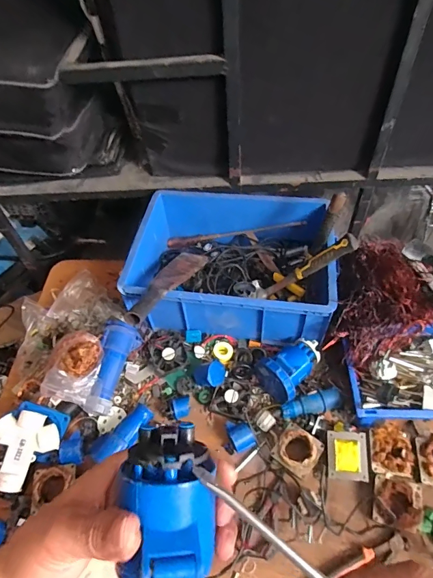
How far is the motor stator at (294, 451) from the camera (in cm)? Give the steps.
Opposite edges: (278, 438), (316, 464)
Actual span ≈ 9.3 cm
Span in the image = √((316 − 278)² + (464 − 438)²) = 46 px
Focal length ≈ 380 px
Distance = focal length × actual span ÷ span in the image = 380 × 9.3 ÷ 46 = 76.8 cm
